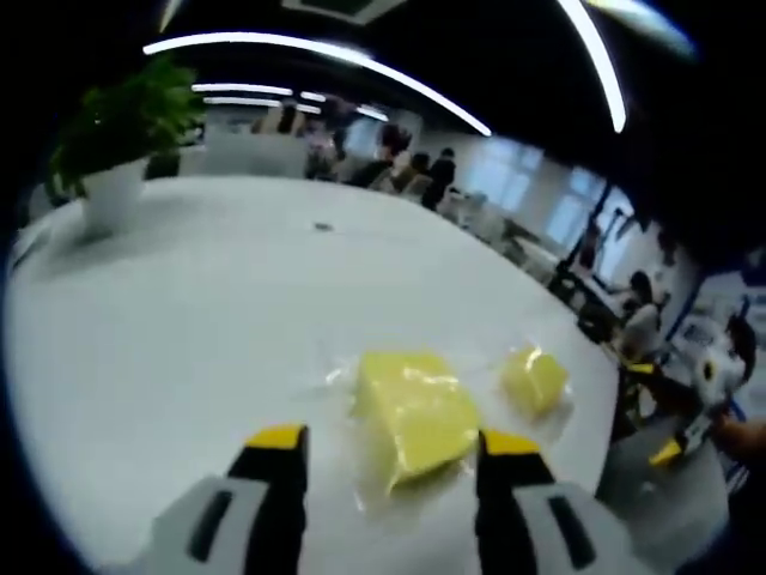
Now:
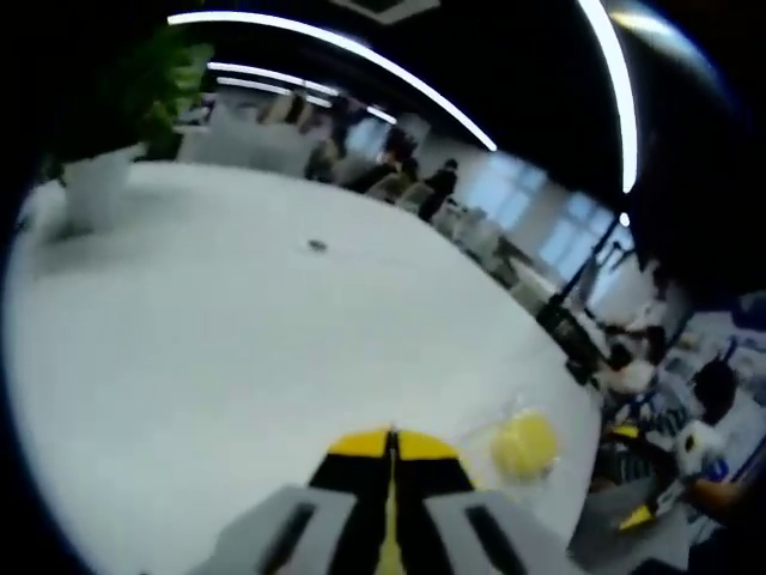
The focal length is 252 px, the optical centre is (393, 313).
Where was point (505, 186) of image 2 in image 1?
[504, 168]
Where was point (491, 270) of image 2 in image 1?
[501, 251]
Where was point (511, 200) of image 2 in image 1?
[512, 182]
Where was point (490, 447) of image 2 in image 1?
[500, 387]
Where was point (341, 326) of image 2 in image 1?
[348, 287]
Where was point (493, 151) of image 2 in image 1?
[488, 136]
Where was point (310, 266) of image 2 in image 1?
[316, 245]
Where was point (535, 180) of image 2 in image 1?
[533, 159]
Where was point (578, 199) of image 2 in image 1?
[578, 174]
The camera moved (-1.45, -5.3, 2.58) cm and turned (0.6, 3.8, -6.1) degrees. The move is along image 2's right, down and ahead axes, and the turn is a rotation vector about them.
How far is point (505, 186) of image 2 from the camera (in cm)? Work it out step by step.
Same point in image 1: (504, 168)
Lens distortion: too large to triangulate
Depth by eye ≈ 405.9 cm
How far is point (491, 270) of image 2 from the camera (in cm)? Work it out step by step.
Same point in image 1: (501, 251)
Lens distortion: too large to triangulate
Depth by eye ≈ 439.4 cm
